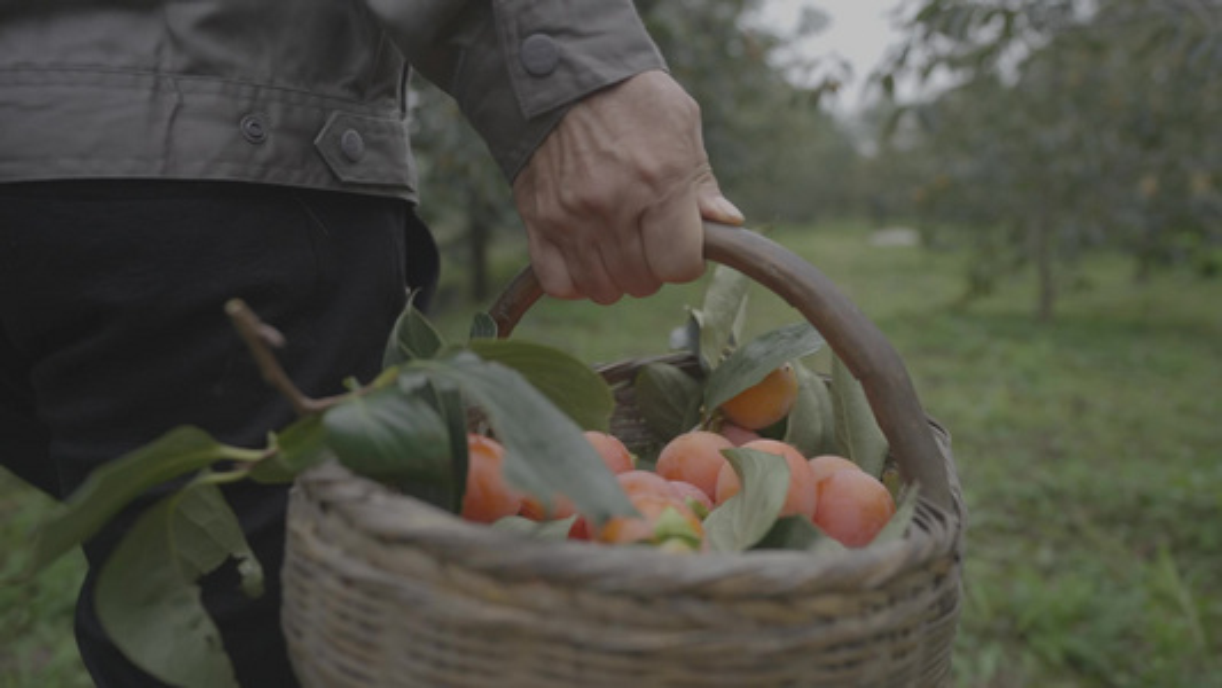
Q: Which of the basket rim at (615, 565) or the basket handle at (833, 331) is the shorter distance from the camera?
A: The basket rim.
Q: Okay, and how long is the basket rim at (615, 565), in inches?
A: 12.3 inches.
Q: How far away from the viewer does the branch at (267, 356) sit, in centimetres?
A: 70.7 centimetres.
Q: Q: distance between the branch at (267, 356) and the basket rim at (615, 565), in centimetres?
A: 20.2 centimetres.
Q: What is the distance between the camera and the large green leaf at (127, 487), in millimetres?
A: 710 millimetres.
